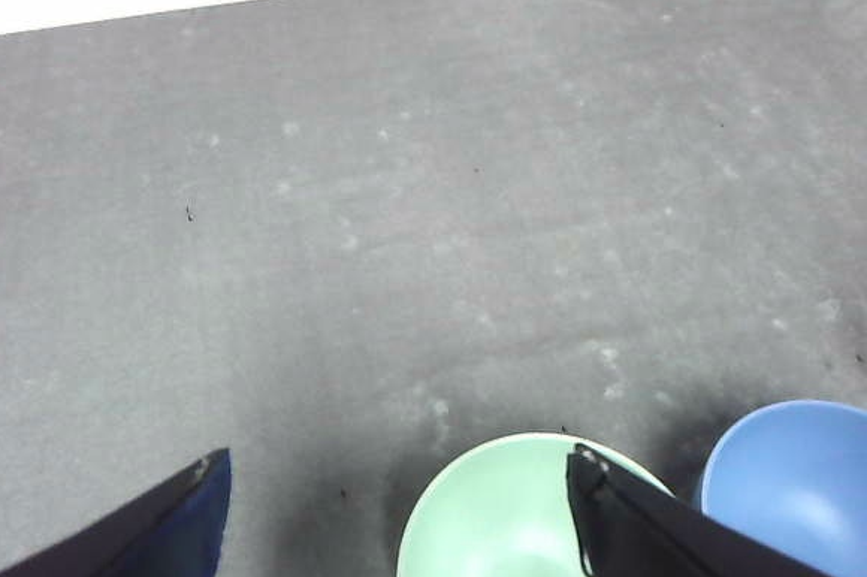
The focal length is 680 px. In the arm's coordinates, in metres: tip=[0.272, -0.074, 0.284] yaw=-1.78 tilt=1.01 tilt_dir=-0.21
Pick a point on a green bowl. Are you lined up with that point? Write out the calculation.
Green bowl: at (501, 568)
Where the gripper would land, going straight down: below the picture
Offset right in the picture ≈ 0.057 m
Offset up in the picture ≈ 0.067 m
Picture right, in the arm's axes = (cos(yaw), sin(yaw)) = (cos(-1.78), sin(-1.78)) = (-0.208, -0.978)
Picture up, in the arm's axes = (-sin(yaw), cos(yaw)) = (0.978, -0.208)
Move = offset right * picture right + offset up * picture up = 0.057 * (-0.208, -0.978) + 0.067 * (0.978, -0.208) = (0.054, -0.070) m
Target = tip + move = (0.272, -0.074) + (0.054, -0.070) = (0.326, -0.144) m
Length of the move = sqrt(0.054^2 + (-0.070)^2) = 0.088 m
Lined up (within 0.02 m)? 0.088 >= 0.02, so no
